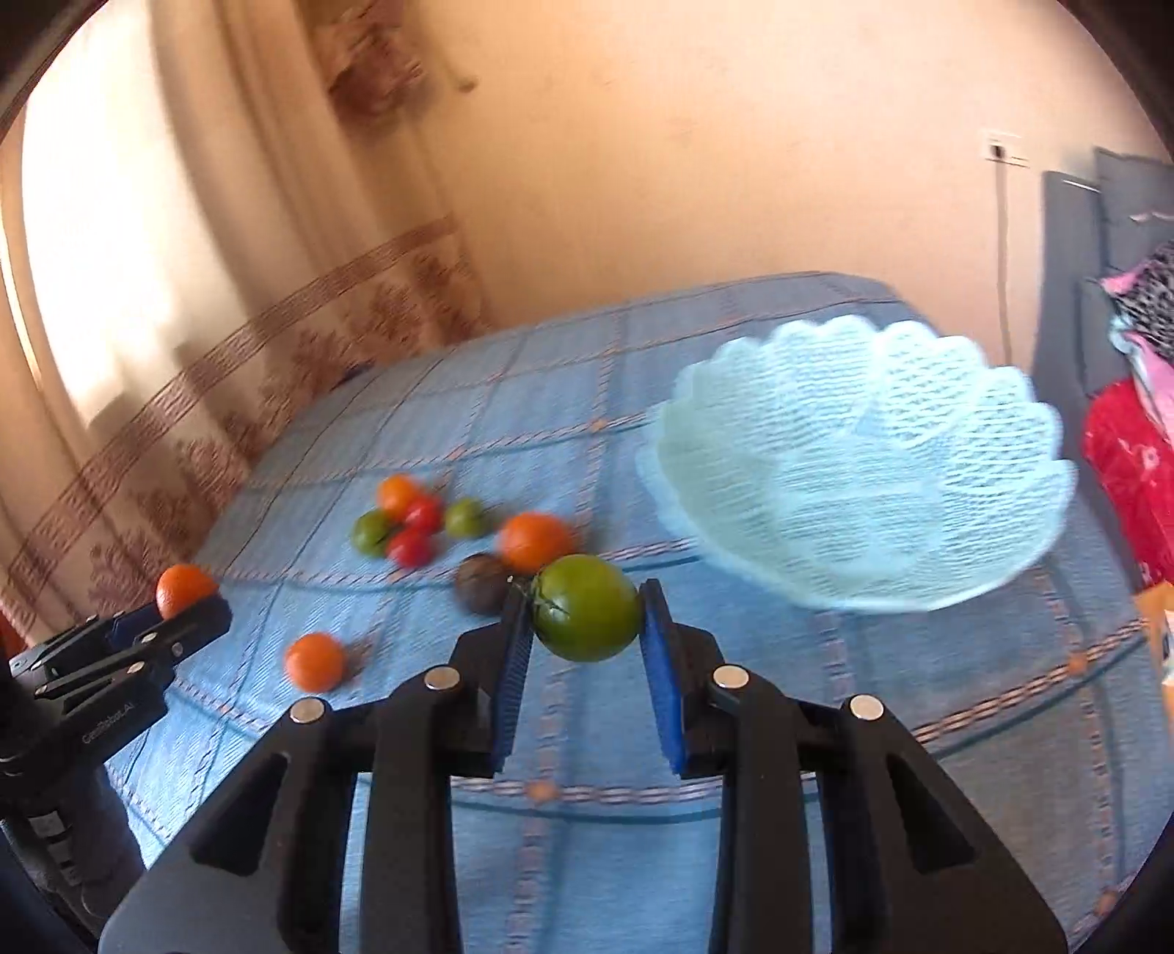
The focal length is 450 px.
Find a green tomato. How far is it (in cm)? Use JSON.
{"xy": [588, 614], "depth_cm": 10.6}
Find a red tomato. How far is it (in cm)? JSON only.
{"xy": [425, 511], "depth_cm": 30.2}
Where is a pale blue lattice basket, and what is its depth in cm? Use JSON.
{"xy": [845, 465], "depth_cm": 23.0}
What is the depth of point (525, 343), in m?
0.536
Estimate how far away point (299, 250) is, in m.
0.569
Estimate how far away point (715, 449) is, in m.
0.252
